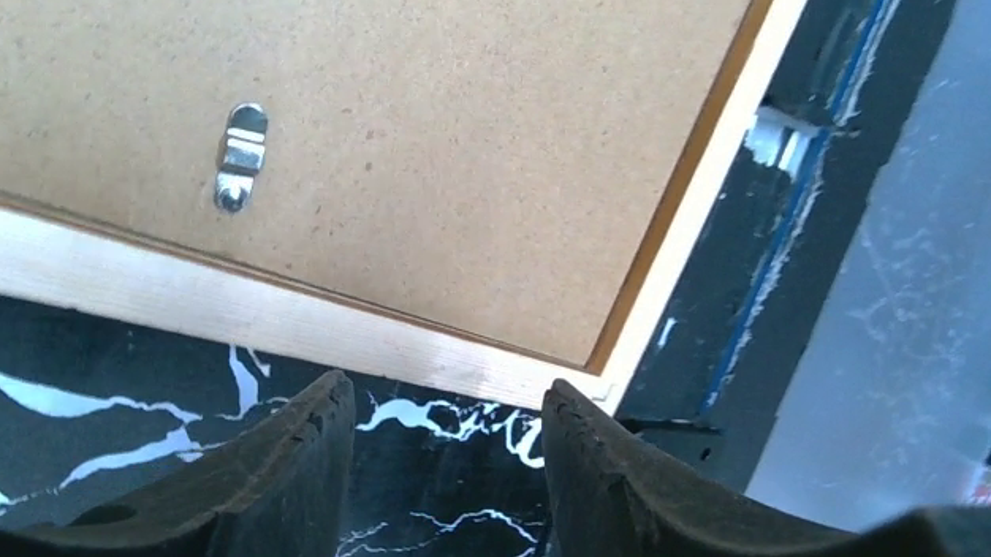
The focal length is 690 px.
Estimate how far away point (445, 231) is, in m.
0.174
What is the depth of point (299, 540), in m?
0.099
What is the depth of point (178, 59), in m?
0.128
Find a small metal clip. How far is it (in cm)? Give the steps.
Pixel: (247, 125)
Edge pixels: (234, 213), (247, 103)
Size in the image = √((247 - 234)² + (213 - 103)²) = 111 px
Actual size ≈ 2.3 cm
Depth = focal length · actual size / size in the image = 690 · 2.3 / 111 = 14.3 cm
